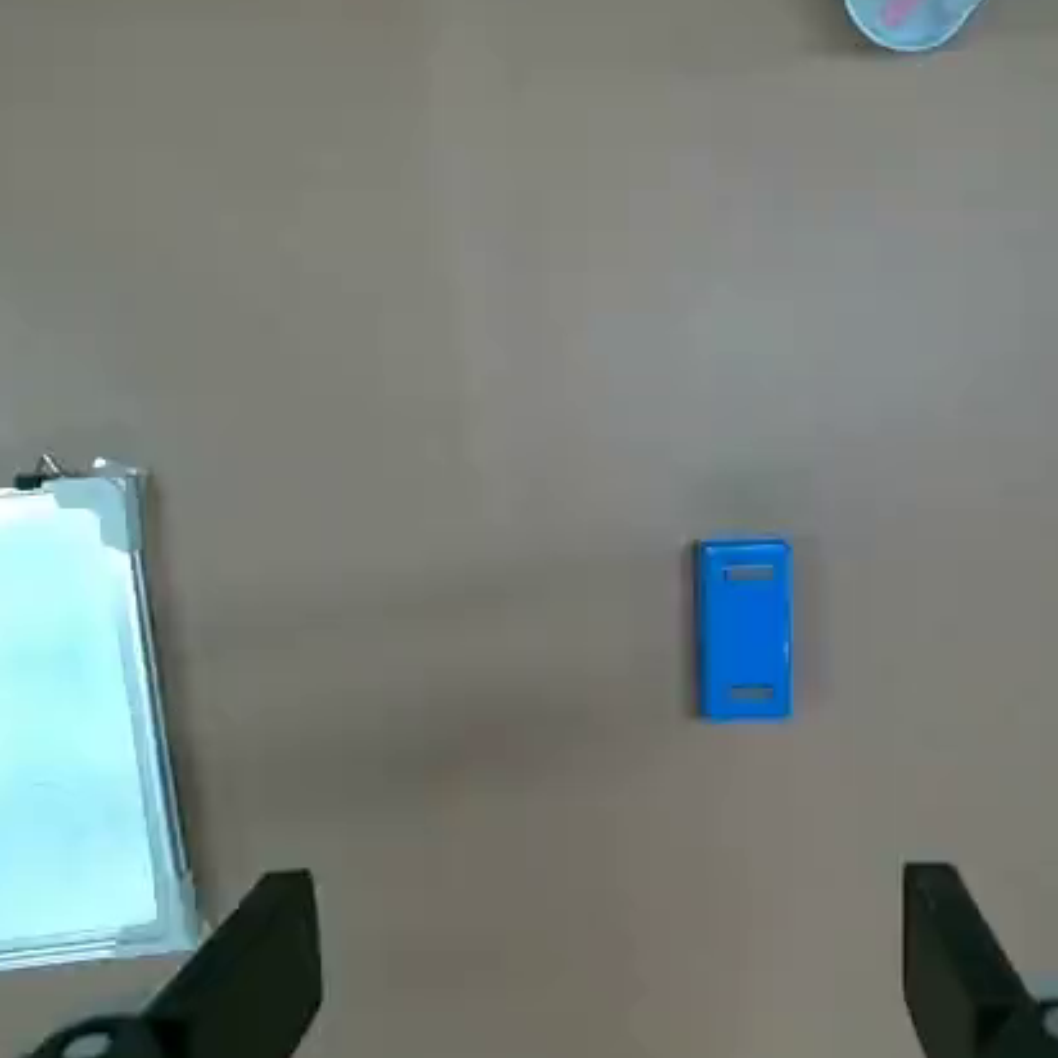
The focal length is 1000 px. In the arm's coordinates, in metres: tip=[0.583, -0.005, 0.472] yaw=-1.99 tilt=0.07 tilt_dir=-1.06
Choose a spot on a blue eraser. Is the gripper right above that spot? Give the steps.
Blue eraser: at (740, 571)
Going straight down, the gripper lands at: (633, 565)
Gap right in the picture: about 0.064 m
Gap up in the picture: about -0.002 m
Picture right, in the arm's axes = (cos(yaw), sin(yaw)) = (cos(-1.99), sin(-1.99)) = (-0.407, -0.913)
Picture up, in the arm's axes = (-sin(yaw), cos(yaw)) = (0.913, -0.407)
Move = gap right * picture right + gap up * picture up = 0.064 * (-0.407, -0.913) + (-0.002) * (0.913, -0.407) = (-0.028, -0.058) m
Goal = tip + move = (0.583, -0.005) + (-0.028, -0.058) = (0.555, -0.063) m
Length of the move = sqrt((-0.028)^2 + (-0.058)^2) = 0.064 m
Lined up (within 0.02 m)? 0.064 >= 0.02, so no
